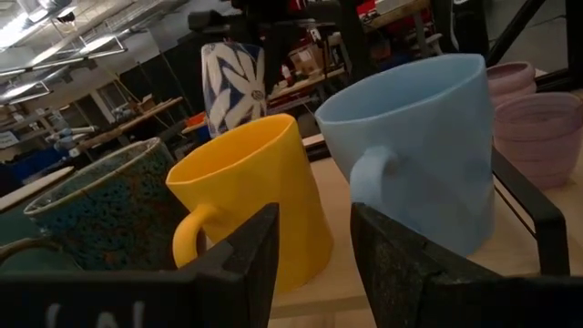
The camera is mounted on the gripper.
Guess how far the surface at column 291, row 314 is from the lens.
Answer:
194 millimeters from the camera.
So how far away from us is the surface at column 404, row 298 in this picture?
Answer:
68 millimeters from the camera.
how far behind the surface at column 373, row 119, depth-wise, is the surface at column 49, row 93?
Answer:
4478 millimeters farther.
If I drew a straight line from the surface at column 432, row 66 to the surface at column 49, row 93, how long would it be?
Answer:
roughly 6027 millimeters
